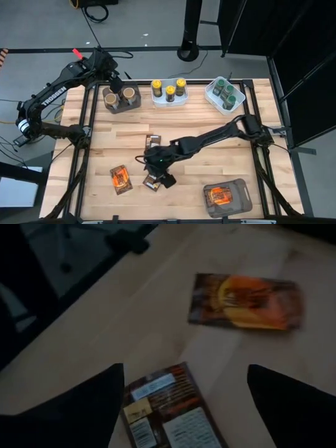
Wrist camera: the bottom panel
Are the jaws nearer the orange packet at (246, 301) or the brown packet at (168, 411)?
[a] the orange packet
[b] the brown packet
b
